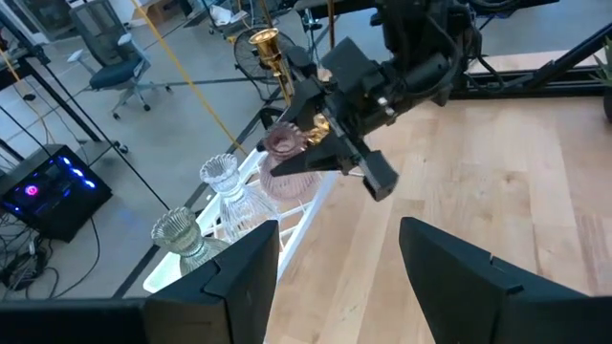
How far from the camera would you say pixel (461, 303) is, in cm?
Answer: Estimated at 7.0 cm.
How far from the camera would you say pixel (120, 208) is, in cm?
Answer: Estimated at 212.2 cm.
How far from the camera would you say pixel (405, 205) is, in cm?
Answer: Estimated at 49.0 cm.
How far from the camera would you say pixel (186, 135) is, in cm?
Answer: Estimated at 262.5 cm.
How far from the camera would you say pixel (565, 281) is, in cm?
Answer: Estimated at 35.3 cm.
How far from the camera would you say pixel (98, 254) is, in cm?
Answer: Estimated at 185.3 cm.
